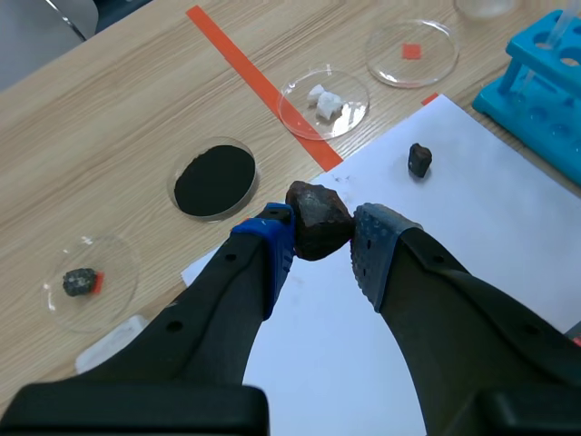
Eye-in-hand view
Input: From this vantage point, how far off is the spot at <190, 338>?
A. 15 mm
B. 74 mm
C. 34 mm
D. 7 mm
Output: B
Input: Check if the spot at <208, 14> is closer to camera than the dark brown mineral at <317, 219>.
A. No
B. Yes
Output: A
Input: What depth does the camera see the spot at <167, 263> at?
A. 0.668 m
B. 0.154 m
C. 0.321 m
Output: C
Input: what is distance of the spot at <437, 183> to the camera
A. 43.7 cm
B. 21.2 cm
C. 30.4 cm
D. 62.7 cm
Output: C
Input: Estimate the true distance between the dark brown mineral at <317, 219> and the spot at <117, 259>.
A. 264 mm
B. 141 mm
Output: A
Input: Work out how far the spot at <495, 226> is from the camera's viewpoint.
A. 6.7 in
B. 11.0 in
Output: B
